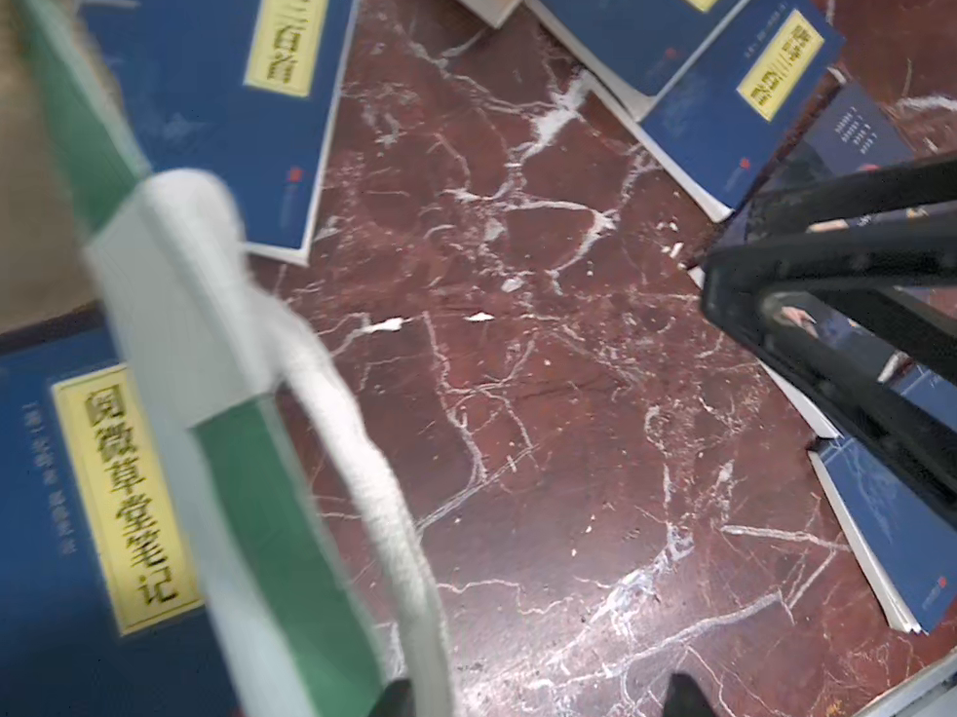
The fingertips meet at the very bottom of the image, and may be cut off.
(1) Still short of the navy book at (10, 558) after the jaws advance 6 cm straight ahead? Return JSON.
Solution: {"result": true}
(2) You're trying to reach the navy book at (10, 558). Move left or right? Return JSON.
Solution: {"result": "left"}
